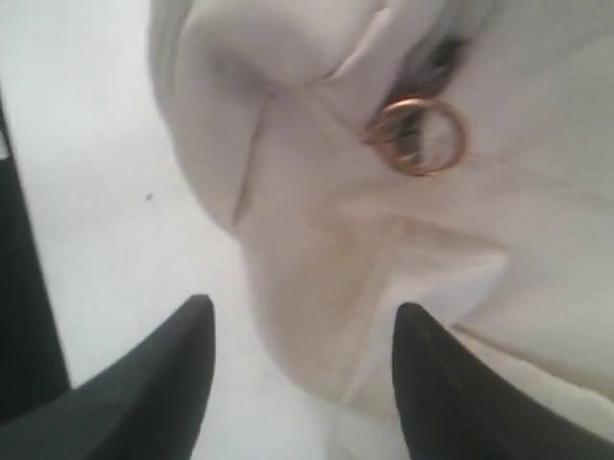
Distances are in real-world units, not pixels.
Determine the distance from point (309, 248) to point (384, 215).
Straight-line distance, point (309, 248) to point (384, 215): 4.5 centimeters.
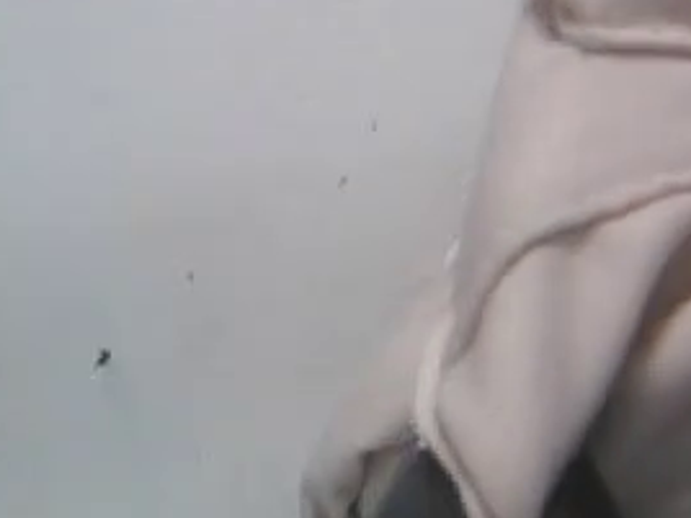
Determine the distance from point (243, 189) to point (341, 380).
Straight-line distance, point (243, 189) to point (341, 380): 4.3 centimeters.
